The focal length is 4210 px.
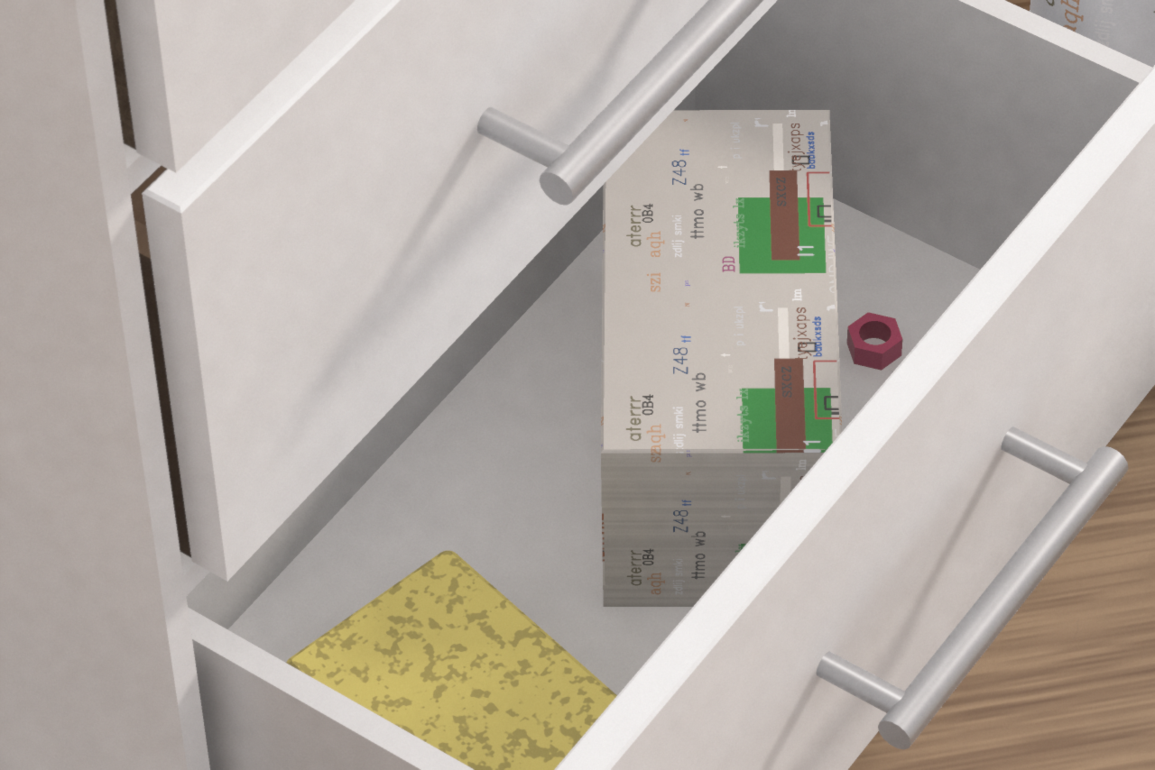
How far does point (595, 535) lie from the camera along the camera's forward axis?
1.323 m

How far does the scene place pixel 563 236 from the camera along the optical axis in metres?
1.384

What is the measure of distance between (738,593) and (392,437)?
9.46 inches

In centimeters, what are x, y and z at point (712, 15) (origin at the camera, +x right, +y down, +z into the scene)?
(3.7, -10.0, 114.2)

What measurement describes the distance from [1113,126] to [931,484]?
121 millimetres

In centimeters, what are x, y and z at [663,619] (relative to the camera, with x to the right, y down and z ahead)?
(2.7, 7.3, 130.1)

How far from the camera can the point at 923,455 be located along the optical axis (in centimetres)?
119.4

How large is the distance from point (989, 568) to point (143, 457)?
33.0 centimetres

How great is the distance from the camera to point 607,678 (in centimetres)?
128.6

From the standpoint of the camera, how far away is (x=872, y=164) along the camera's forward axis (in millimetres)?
1392

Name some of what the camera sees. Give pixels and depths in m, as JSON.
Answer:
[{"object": "box", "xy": [713, 343], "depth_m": 1.274}]

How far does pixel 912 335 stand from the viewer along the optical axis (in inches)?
54.16

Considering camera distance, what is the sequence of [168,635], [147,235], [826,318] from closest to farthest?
[147,235] → [168,635] → [826,318]

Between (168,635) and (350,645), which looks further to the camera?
(350,645)

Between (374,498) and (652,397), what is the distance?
0.119 m

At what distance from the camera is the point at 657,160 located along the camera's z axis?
4.343 ft

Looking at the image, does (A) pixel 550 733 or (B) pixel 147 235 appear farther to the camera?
(A) pixel 550 733

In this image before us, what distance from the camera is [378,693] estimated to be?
124.8cm
